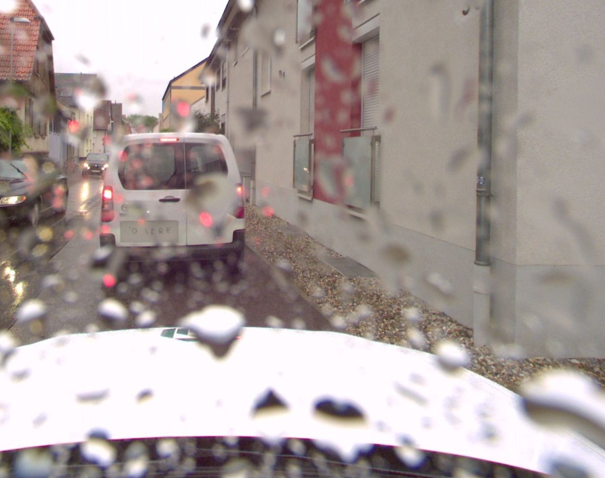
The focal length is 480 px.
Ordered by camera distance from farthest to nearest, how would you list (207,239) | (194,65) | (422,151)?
(194,65)
(207,239)
(422,151)

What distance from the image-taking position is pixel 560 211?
14.0 feet

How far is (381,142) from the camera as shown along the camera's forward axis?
6134 millimetres

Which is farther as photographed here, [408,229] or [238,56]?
[238,56]

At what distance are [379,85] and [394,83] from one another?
36 centimetres

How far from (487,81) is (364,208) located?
304cm

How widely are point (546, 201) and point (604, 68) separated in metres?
1.13

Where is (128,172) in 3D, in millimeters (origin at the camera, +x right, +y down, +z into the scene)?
(-2017, -732, 5235)

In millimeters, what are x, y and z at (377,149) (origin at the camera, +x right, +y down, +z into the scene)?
(893, -1127, 6260)

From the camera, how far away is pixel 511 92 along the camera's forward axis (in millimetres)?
4019

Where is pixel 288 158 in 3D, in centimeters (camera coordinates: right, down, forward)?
(-33, -171, 1033)

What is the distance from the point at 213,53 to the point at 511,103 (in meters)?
20.2

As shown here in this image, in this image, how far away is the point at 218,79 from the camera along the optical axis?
23.6m

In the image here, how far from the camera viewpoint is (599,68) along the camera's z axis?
13.7ft

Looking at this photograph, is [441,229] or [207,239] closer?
[441,229]

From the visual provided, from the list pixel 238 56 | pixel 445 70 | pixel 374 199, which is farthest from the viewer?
pixel 238 56

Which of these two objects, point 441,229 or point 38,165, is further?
point 38,165

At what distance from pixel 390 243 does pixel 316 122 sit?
10.5ft

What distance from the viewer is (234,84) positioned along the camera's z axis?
1771 centimetres

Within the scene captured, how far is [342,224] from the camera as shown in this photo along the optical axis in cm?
750

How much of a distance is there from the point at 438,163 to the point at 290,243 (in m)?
3.76

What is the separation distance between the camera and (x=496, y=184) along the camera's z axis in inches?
169

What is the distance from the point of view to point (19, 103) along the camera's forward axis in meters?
15.4
